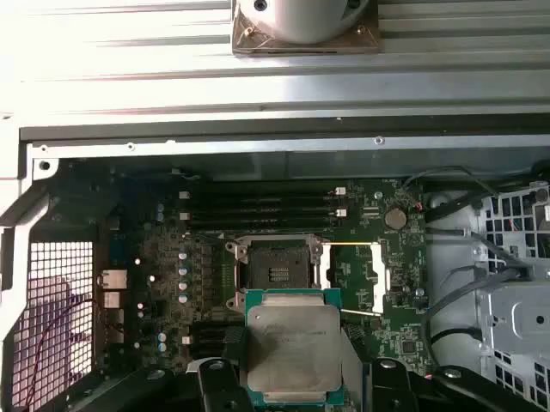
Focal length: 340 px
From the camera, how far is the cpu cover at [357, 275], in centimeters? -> 32.8 cm
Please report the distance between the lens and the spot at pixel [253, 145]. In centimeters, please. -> 18.8 cm
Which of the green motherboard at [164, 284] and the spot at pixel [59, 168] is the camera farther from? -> the green motherboard at [164, 284]
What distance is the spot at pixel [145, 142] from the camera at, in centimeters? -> 19.0 cm
